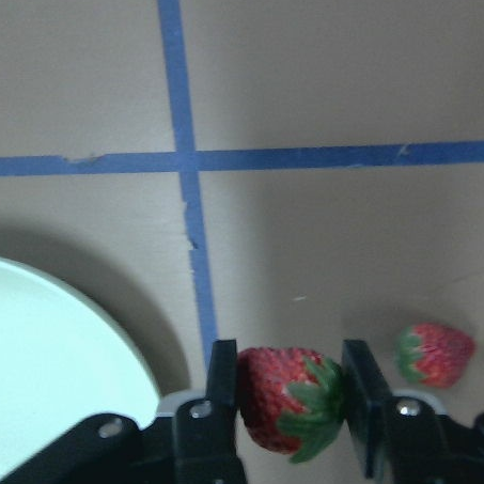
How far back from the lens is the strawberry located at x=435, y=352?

23 centimetres

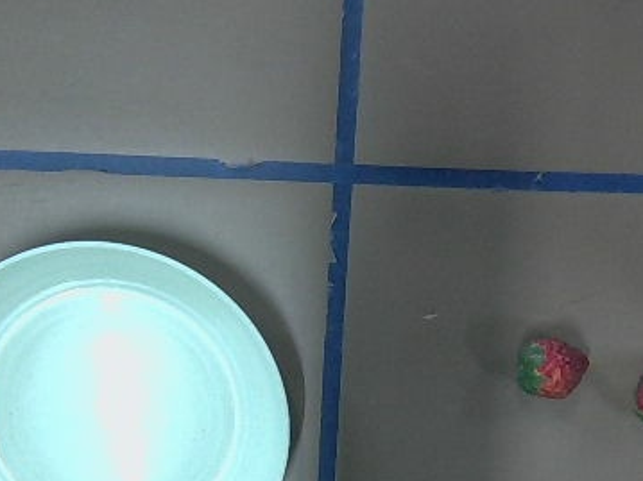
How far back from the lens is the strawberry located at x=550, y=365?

43 centimetres

